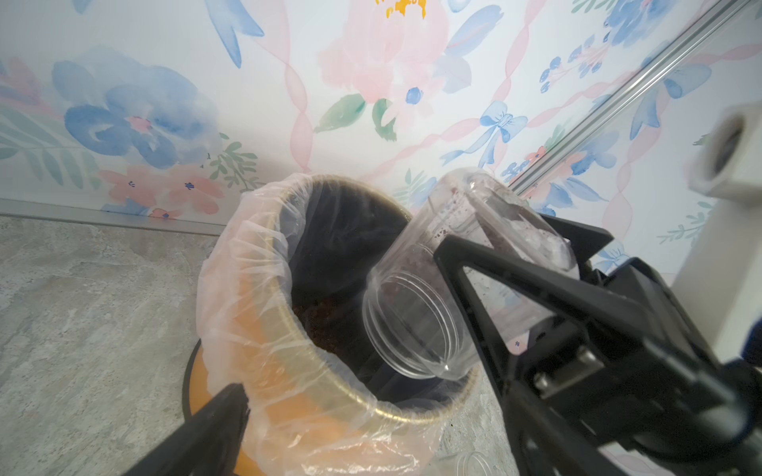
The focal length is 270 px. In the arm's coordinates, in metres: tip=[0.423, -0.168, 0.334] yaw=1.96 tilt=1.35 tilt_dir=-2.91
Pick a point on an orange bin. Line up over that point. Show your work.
Orange bin: at (247, 296)
Where the gripper would land: (277, 453)
Gap right in the image ~ -0.048 m
Gap up in the image ~ 0.057 m
Image right, in the arm's axes = (cos(yaw), sin(yaw)) = (cos(1.96), sin(1.96)) = (-0.379, 0.925)
Image up, in the arm's axes = (-sin(yaw), cos(yaw)) = (-0.925, -0.379)
Move = gap right * image right + gap up * image up = -0.048 * (-0.379, 0.925) + 0.057 * (-0.925, -0.379) = (-0.035, -0.066) m
Goal = tip + move = (0.423, -0.168) + (-0.035, -0.066) = (0.388, -0.234) m
Distance to move = sqrt((-0.035)**2 + (-0.066)**2) = 0.075 m
Lined up before the move (within 0.02 m)? 0.075 >= 0.02, so no
